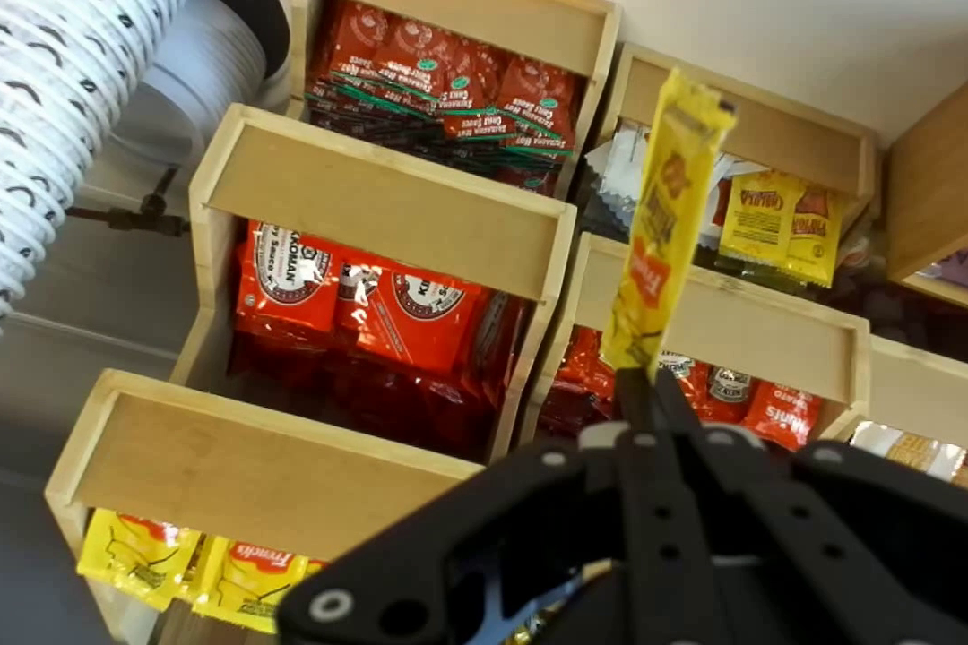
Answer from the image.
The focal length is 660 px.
Hey, how wide's the small yellow packet @ (137,552)? (in centimeters)
Answer:
3.9cm
